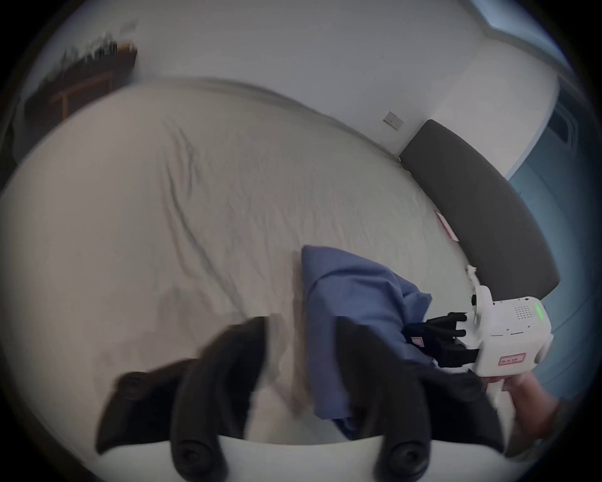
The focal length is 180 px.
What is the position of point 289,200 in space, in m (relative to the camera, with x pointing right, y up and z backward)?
(-0.019, 0.068, -0.286)

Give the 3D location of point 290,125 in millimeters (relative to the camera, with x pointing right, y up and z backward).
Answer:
(-37, 416, -549)

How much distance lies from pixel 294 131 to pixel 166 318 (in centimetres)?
60.2

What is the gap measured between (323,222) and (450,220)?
1.09m

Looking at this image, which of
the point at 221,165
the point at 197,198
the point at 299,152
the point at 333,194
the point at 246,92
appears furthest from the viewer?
the point at 246,92

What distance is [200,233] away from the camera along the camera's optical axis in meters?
0.18

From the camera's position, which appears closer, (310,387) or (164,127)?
(310,387)

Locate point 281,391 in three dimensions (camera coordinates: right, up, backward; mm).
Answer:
(-18, -136, -124)

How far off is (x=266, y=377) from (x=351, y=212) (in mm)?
322

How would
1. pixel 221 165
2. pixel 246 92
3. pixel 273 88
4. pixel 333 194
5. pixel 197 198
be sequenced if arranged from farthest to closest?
pixel 273 88
pixel 246 92
pixel 333 194
pixel 221 165
pixel 197 198

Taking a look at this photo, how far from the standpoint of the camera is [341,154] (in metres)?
0.57

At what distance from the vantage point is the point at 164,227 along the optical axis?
0.533 ft

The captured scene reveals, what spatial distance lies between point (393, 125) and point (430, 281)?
135.5 cm

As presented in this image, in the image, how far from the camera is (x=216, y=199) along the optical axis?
0.721 feet

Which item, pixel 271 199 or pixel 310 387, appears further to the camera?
pixel 271 199

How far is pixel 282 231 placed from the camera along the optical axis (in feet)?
0.79

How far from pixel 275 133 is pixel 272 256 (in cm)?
40.3

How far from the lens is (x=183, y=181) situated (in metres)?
0.21

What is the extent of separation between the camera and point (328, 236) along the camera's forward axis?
0.905 feet

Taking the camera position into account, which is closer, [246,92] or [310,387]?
[310,387]

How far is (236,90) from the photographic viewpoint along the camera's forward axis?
65.6cm

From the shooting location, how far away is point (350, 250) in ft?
0.92

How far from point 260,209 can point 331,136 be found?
2.021ft
